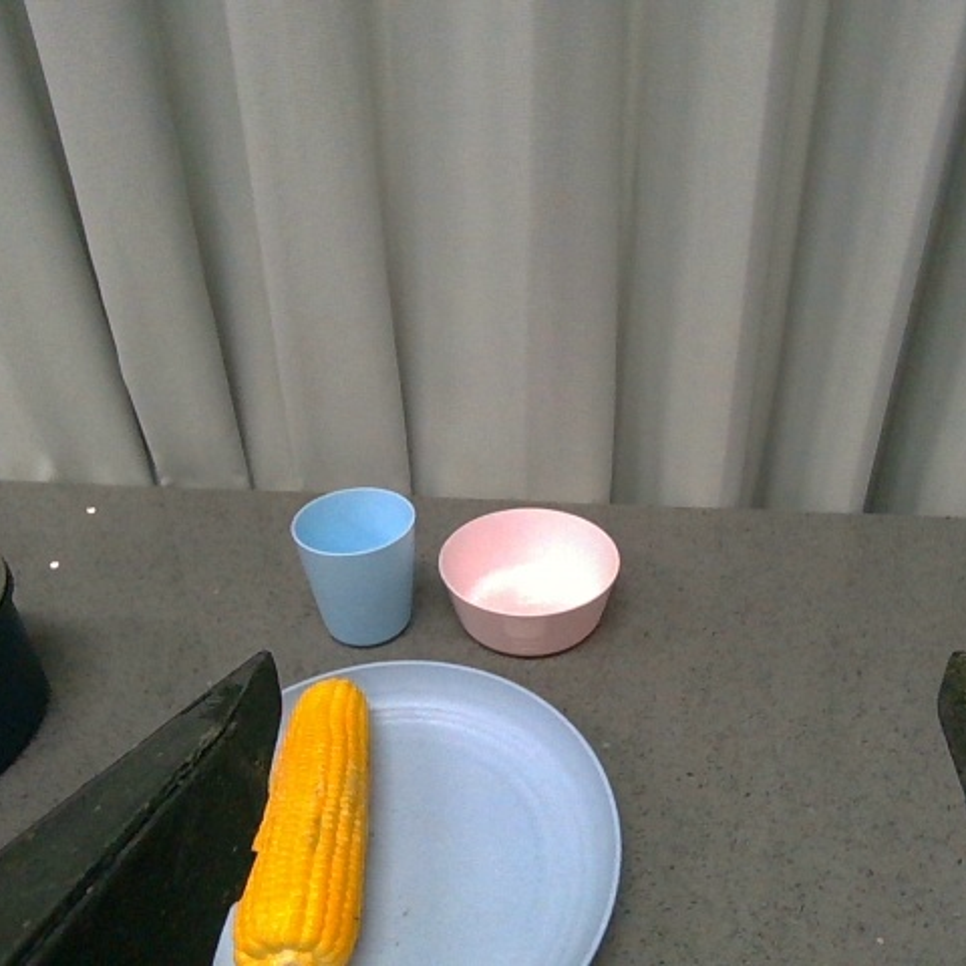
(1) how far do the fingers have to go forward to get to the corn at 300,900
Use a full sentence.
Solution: For the fingertips to be even with the corn at 300,900, the arm must advance 4.7 in.
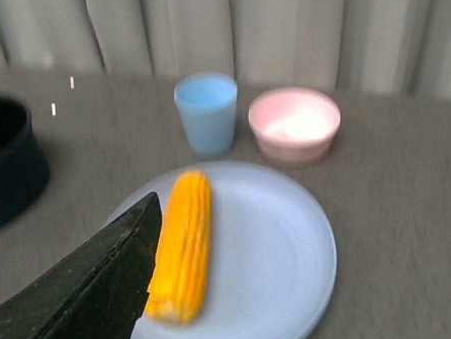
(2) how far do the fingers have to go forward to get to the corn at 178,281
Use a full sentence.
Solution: For the fingertips to be even with the corn at 178,281, the arm must advance 5.3 in.
